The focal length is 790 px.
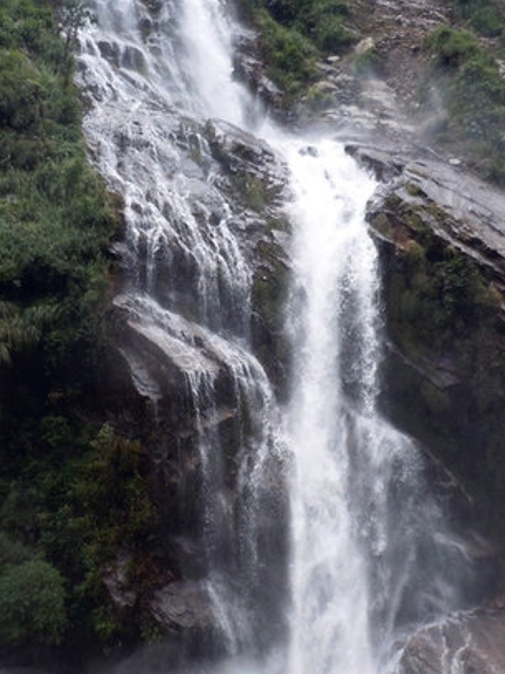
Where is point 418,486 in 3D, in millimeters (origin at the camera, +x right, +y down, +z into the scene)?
(3677, 3311, 17958)

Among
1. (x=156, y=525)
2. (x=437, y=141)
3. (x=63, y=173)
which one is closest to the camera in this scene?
(x=156, y=525)

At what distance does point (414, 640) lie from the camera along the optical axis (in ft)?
52.6

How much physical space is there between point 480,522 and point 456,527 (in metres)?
0.64

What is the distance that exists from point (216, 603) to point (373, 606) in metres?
3.36

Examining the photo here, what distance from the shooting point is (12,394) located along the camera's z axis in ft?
54.4

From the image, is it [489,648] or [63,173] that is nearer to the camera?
[489,648]

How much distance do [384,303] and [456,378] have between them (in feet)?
8.25

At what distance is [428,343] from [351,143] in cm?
866

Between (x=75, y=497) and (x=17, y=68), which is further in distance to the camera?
(x=17, y=68)

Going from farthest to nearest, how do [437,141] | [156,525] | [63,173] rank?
1. [437,141]
2. [63,173]
3. [156,525]

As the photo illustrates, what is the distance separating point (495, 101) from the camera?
26808 millimetres

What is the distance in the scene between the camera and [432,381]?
18.5 metres

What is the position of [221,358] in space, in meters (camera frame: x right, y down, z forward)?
(-0.70, 0.46, 17.34)

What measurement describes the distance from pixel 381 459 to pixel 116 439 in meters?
6.01

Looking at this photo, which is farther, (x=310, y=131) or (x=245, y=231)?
(x=310, y=131)

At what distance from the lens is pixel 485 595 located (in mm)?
17310

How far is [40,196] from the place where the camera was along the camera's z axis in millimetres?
19258

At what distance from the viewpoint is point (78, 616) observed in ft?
50.0

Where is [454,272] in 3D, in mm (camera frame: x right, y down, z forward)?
(4735, -1528, 18806)

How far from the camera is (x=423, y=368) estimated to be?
18.8m

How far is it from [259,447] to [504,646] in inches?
245

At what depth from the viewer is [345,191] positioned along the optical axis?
73.8ft
